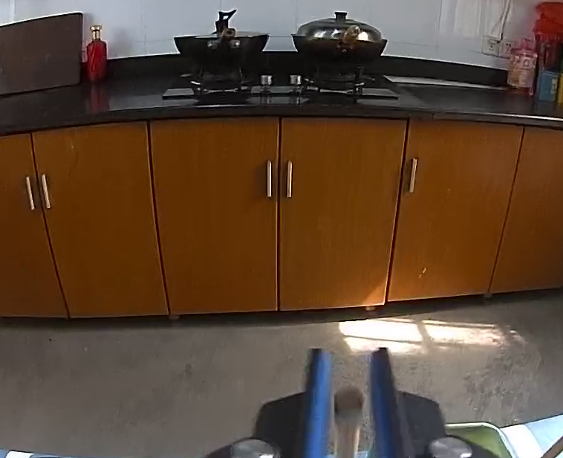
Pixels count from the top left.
* **proximity winner pixel column 109, row 227 vs pixel column 241, row 24:** pixel column 109, row 227
* **depth at pixel column 126, row 305:** 1.5 m
* **pixel column 307, row 237 z-depth:** 1.5 m
* **Euclidean distance pixel column 137, row 249 to pixel column 307, row 237:** 0.5 m
* **pixel column 29, row 266 camera range:** 1.4 m
